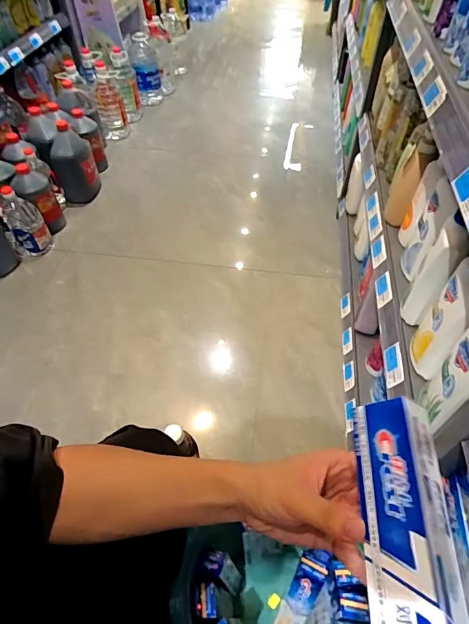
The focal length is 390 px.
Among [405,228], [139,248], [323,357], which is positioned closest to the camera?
[405,228]

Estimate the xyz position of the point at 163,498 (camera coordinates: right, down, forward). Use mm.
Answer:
(-70, 184, 385)

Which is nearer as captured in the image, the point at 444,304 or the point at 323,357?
the point at 444,304

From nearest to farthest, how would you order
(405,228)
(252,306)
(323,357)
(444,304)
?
1. (444,304)
2. (405,228)
3. (323,357)
4. (252,306)

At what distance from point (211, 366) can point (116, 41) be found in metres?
1.783

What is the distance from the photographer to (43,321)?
1306mm

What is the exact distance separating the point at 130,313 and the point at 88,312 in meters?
0.151

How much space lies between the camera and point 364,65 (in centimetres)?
148.9

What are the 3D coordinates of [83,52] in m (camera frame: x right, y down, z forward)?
(-0.724, -1.250, 1.901)

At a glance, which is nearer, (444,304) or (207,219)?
(444,304)

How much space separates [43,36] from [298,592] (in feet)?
7.268

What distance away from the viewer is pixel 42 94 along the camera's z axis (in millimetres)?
1806

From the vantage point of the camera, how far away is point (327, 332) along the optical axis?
1190 millimetres

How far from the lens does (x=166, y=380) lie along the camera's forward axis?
45.69 inches

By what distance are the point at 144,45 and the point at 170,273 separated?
1342 mm

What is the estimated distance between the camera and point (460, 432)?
431mm

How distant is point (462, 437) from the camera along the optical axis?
0.430m

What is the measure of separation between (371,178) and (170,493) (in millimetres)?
964

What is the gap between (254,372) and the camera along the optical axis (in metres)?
1.163

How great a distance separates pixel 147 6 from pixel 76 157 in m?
1.259

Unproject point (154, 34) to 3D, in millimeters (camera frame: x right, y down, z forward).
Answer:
(-410, -1429, 2036)

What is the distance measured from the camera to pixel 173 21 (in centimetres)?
220.2

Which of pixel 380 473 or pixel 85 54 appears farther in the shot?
pixel 85 54
